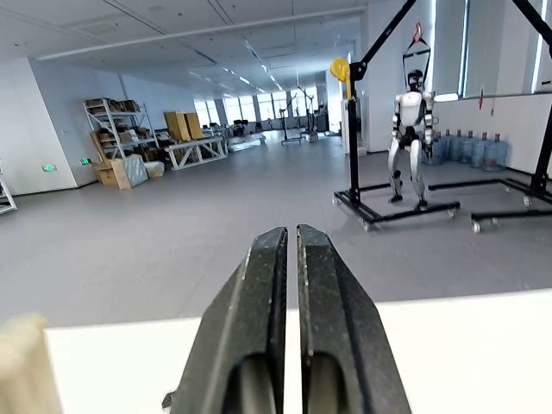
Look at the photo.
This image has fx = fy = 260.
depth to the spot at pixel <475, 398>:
28 cm.
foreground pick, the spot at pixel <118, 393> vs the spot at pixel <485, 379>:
The spot at pixel <485, 379>.
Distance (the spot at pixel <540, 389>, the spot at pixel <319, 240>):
38 cm.
